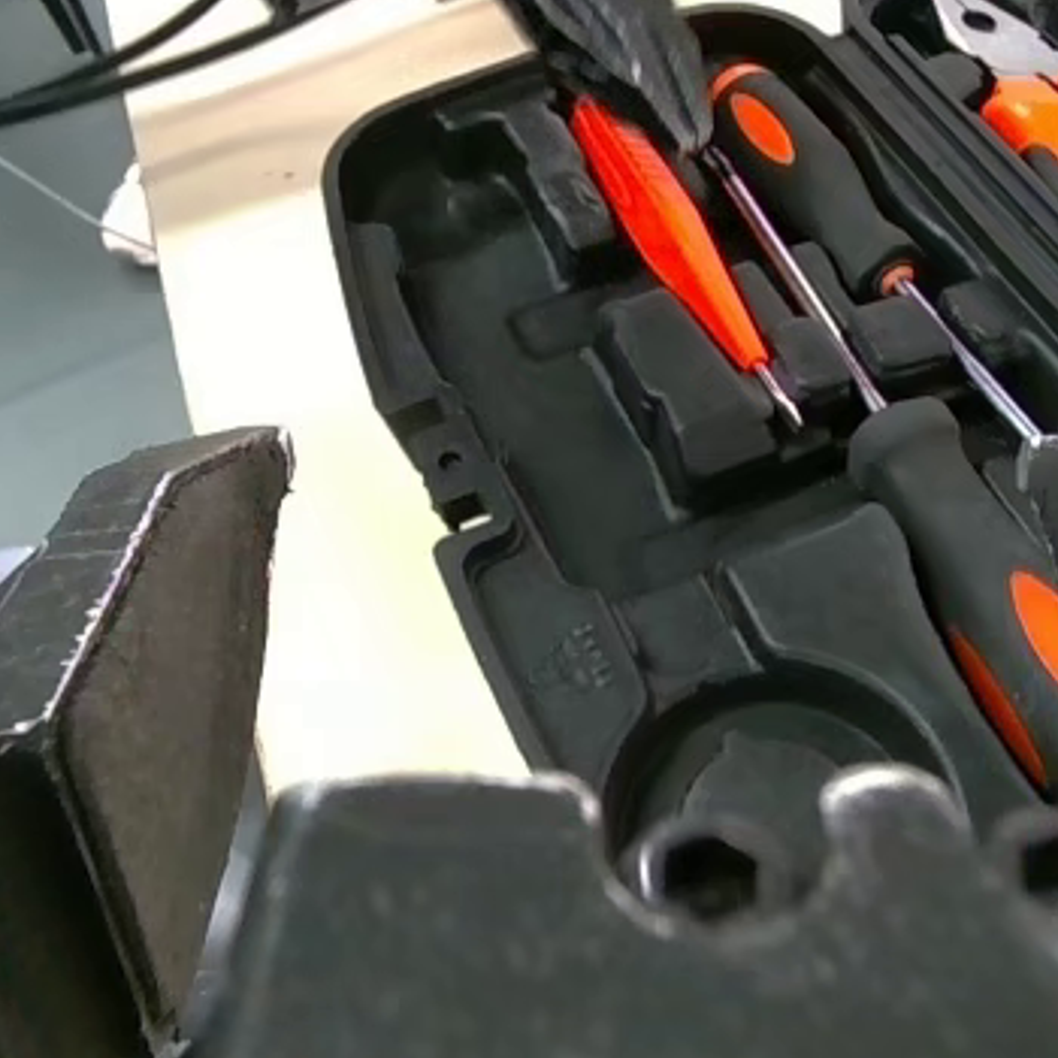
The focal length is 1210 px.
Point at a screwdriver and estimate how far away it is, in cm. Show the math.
Position in the image: (769, 134)
Edges: (846, 287), (904, 234)
Apparent size = sqrt((904 - 846)**2 + (287 - 234)**2) = 79 px
Actual size ~ 1.8 cm
Depth = focal length * actual size / apparent size = 1210 * 1.8 / 79 = 27.6 cm
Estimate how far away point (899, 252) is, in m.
0.275
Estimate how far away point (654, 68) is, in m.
0.265
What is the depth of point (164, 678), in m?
0.070
